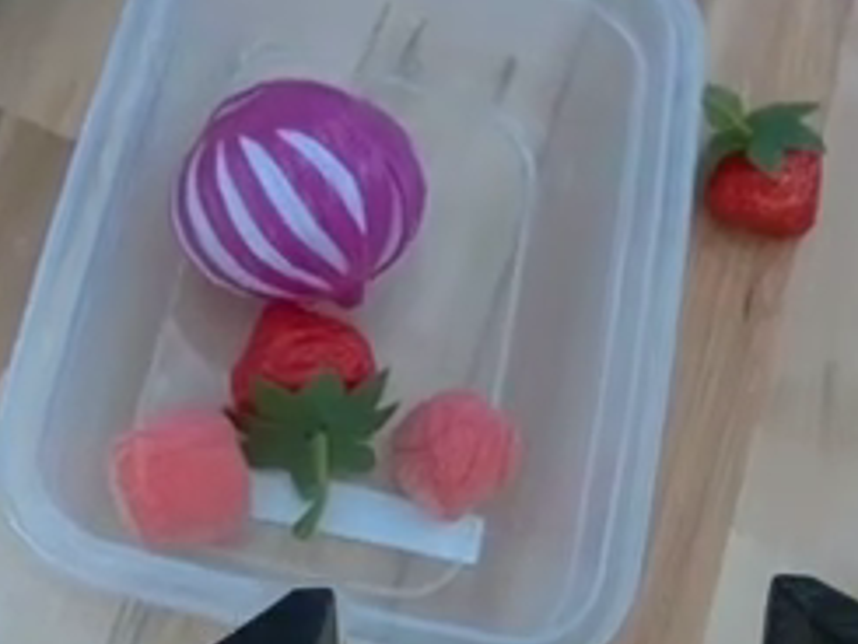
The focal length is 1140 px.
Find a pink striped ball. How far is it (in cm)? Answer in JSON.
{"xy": [299, 190], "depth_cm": 22.4}
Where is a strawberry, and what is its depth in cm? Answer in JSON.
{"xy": [306, 365], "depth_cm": 23.3}
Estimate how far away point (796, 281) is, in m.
0.316
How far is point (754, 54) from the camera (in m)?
0.334
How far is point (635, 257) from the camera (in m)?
0.248
